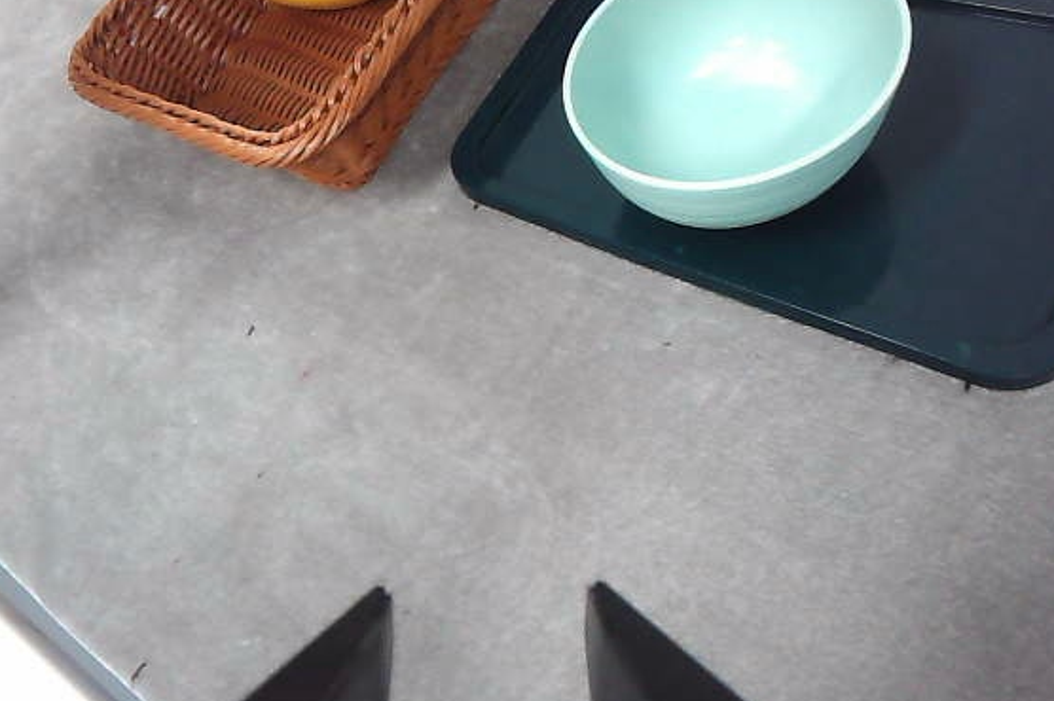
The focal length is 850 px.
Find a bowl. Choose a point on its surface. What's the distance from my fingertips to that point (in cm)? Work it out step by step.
Where the fingertips would meet: pixel (491, 613), depth ≈ 12.3 cm
Bowl: pixel (736, 80), depth ≈ 36.0 cm
Forward = object depth - fingertip depth = 36.0 - 12.3 = 23.7 cm
Right of the fingertips ≈ 10.4 cm
Down from the fingertips ≈ -16.8 cm
Straight-line distance = √(forward² + right² + down²) = √(23.7² + 10.4² + (-16.8)²) = 30.9 cm
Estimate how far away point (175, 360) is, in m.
0.418
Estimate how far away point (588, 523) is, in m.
0.314
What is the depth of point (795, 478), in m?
0.296
